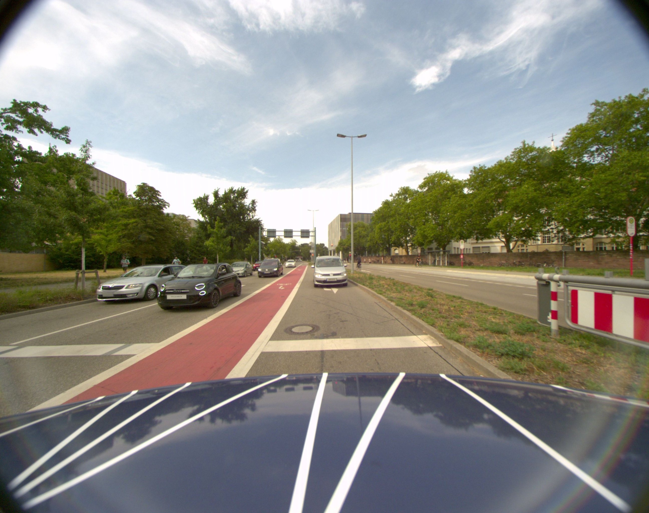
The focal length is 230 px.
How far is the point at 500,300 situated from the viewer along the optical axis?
25.1ft

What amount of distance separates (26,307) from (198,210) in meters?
47.8

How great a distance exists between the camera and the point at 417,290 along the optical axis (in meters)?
9.21

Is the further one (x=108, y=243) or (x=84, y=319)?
(x=108, y=243)

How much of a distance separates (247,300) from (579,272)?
75.3 feet

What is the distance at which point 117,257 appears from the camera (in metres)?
31.7

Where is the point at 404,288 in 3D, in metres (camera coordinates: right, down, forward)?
(3.51, 1.31, 10.14)

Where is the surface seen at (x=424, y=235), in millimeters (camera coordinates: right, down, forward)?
(17271, -4053, 39919)

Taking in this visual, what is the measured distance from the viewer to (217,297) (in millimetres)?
7810

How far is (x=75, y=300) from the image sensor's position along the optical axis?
8.99m

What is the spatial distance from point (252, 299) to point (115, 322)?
13.9ft

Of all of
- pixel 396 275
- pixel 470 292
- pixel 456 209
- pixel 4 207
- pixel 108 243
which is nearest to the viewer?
pixel 470 292

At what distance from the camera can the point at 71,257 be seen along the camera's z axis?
2797cm

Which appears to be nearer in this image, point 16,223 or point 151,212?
point 16,223

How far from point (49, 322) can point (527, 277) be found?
24.9m

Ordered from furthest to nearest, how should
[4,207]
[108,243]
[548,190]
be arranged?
[548,190] → [108,243] → [4,207]

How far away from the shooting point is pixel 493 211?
127 ft

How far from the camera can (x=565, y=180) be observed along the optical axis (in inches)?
1094

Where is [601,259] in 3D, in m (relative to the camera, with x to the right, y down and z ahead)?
(32.35, 0.10, 26.79)

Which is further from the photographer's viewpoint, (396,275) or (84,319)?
(396,275)

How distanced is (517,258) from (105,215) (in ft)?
148

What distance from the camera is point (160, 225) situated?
2884 cm

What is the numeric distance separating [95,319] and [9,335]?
1.55m
